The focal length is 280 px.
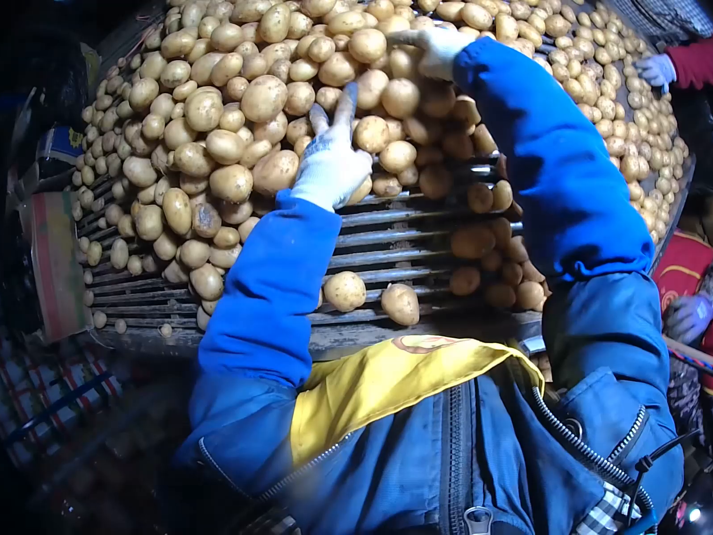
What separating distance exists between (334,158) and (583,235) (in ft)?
0.83

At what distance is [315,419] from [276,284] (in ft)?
0.43

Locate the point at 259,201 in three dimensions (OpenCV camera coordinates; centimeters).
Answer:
(-15.4, -10.4, 40.7)

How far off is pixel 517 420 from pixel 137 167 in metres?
0.55

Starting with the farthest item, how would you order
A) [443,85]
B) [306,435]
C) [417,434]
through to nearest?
1. [443,85]
2. [306,435]
3. [417,434]

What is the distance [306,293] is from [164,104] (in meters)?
0.36

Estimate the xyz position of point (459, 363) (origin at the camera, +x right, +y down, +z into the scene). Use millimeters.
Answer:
(73, 68, 177)

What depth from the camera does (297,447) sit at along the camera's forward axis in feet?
0.52

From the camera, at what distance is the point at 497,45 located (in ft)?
0.59

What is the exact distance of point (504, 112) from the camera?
193 millimetres

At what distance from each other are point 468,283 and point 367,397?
27.4 centimetres

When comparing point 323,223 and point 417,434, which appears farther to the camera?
point 323,223

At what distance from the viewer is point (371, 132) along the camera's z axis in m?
0.31

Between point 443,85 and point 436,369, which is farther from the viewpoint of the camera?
point 443,85

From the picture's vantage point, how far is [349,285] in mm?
399

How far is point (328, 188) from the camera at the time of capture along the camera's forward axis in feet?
0.94

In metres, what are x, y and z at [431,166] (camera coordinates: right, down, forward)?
(0.107, -0.147, 0.367)

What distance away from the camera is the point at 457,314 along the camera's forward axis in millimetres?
434

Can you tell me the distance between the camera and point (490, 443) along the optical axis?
11.0 cm

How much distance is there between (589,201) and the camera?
14.8 centimetres

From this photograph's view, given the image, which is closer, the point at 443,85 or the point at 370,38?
the point at 370,38

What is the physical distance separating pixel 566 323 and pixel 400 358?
0.14 meters

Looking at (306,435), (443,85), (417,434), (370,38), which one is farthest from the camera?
(443,85)
